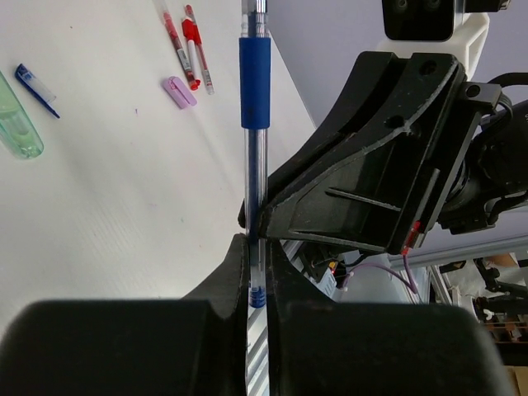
Distance from the end of the fingers to the blue pen @ (25, 76), please. I need it in millimeters.
Answer: 272 mm away.
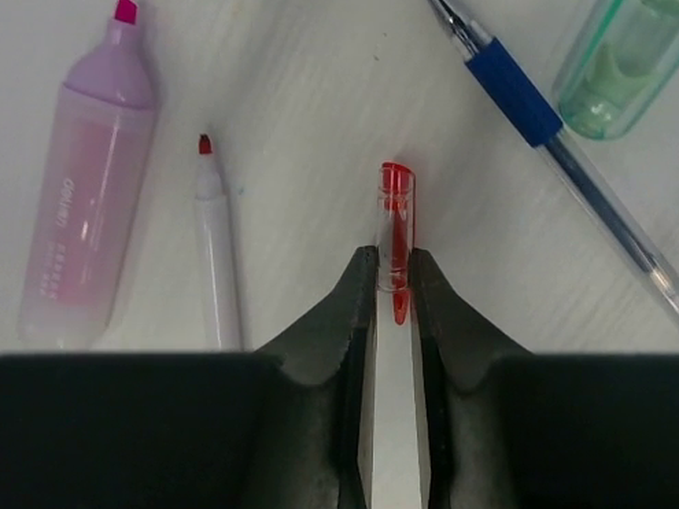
Distance from the end of the fingers to the blue pen @ (491, 63), please. I need it in millimeters.
Answer: 59 mm away.
